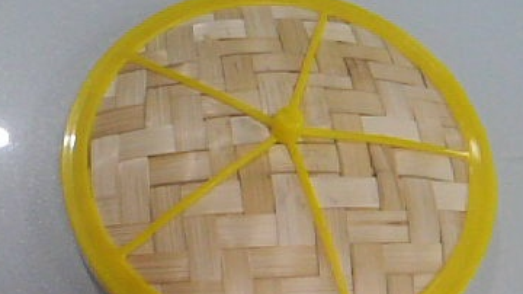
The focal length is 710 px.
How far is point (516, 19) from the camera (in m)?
0.44
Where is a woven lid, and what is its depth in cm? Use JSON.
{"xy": [279, 173], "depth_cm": 34.3}
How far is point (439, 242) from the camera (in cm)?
34.8
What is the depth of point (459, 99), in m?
0.39
